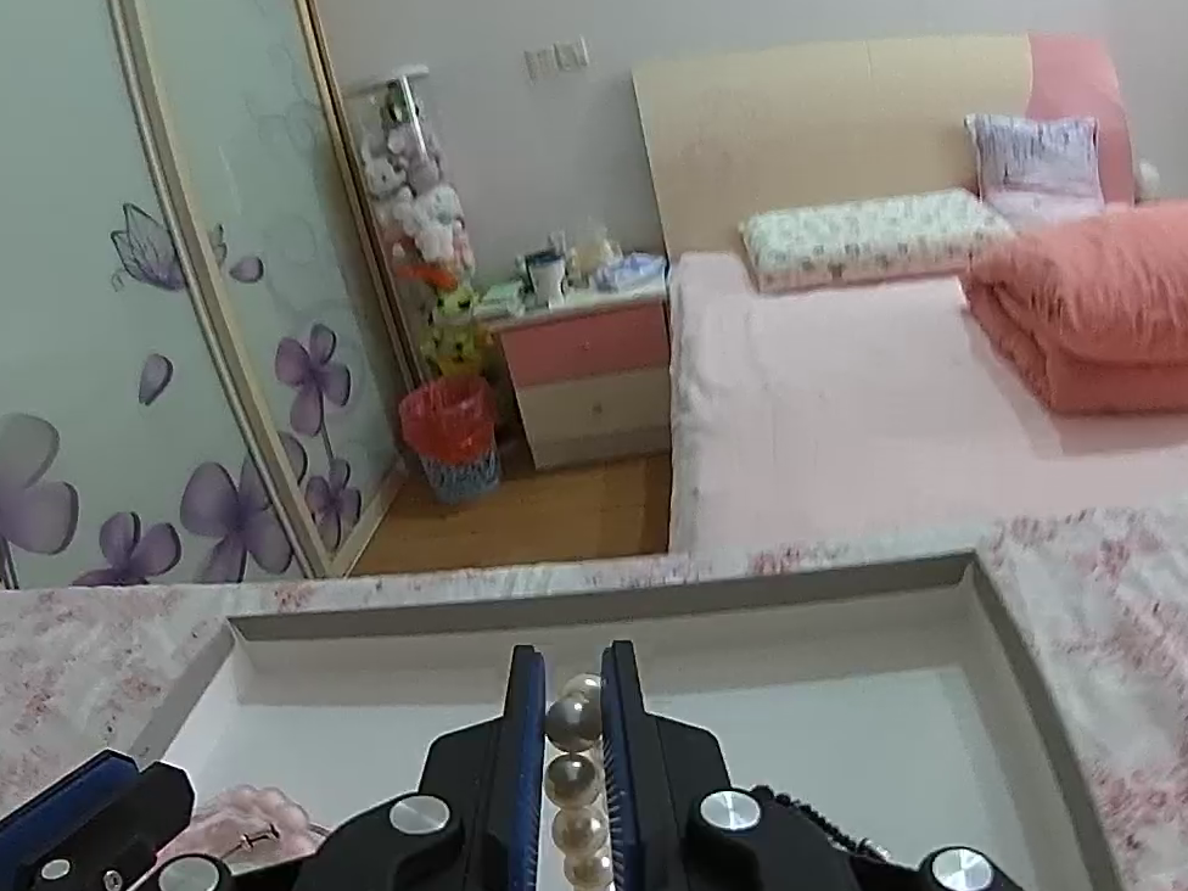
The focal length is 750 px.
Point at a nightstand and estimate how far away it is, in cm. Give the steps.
Position in the image: (584, 360)
Opposite edges: (575, 293), (602, 459)
Span in the image = √((602 − 575)² + (459 − 293)²) = 168 px
True span ≈ 47.3 cm
Depth = focal length × true span ÷ span in the image = 750 × 47.3 ÷ 168 = 211.2 cm
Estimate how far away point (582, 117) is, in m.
2.02
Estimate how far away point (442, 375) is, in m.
2.23
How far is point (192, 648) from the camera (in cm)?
37.8
